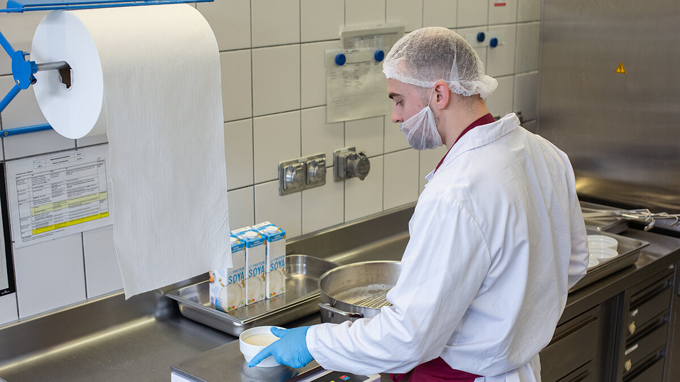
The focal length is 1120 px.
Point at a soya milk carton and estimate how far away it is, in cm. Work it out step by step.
Pixel: (230, 280)
Endpoints: (222, 310), (240, 240)
Apparent size = sqrt((240 - 222)^2 + (310 - 240)^2) = 72 px
True size: about 18.6 cm
Distance = focal length * true size / apparent size = 1120 * 18.6 / 72 = 289.3 cm
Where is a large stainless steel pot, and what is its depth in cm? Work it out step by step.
Pixel: (354, 289)
Endpoints: (321, 309), (400, 262)
Apparent size = sqrt((400 - 321)^2 + (309 - 262)^2) = 92 px
True size: about 24.9 cm
Distance = focal length * true size / apparent size = 1120 * 24.9 / 92 = 303.1 cm
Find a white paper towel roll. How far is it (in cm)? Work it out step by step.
Pixel: (147, 130)
Endpoints: (108, 8), (194, 275)
Apparent size = sqrt((194 - 108)^2 + (275 - 8)^2) = 281 px
True size: about 60.4 cm
Distance = focal length * true size / apparent size = 1120 * 60.4 / 281 = 240.7 cm
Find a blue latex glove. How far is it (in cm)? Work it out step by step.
Pixel: (287, 348)
Endpoints: (248, 362), (306, 343)
Apparent size = sqrt((306 - 248)^2 + (362 - 343)^2) = 61 px
True size: about 13.4 cm
Distance = focal length * true size / apparent size = 1120 * 13.4 / 61 = 246.0 cm
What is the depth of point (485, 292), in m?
2.333
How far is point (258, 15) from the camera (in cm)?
304.7
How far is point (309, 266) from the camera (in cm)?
322.7
